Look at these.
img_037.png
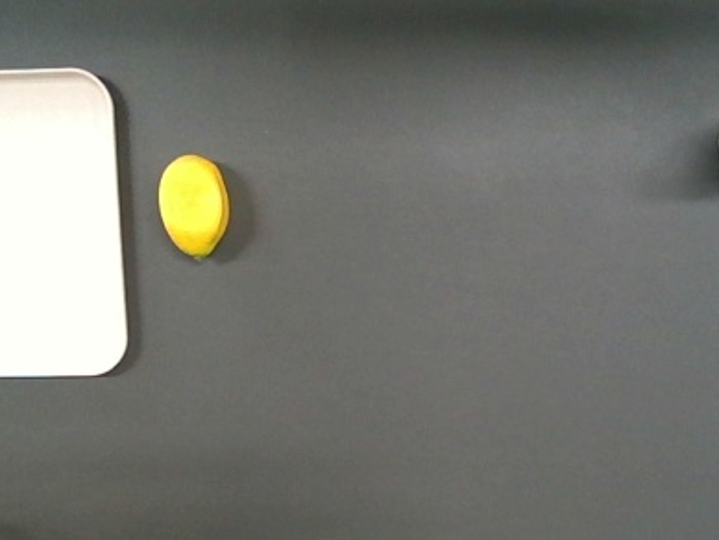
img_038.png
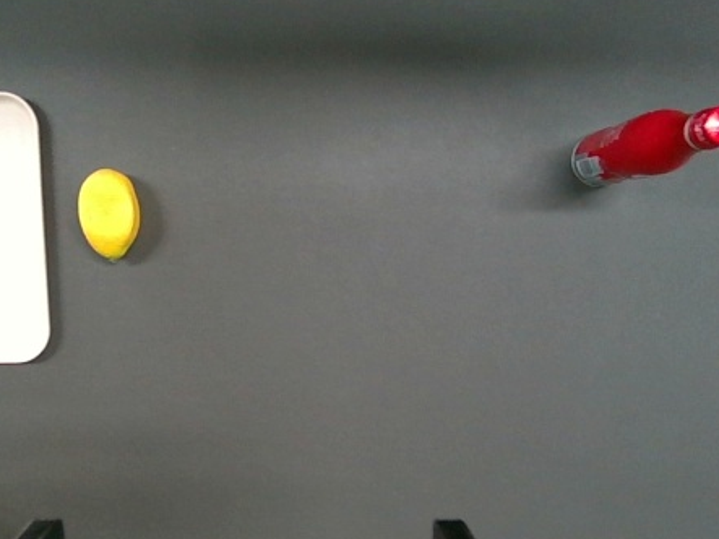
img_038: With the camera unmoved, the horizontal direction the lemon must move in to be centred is right.
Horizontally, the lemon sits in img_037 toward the left.
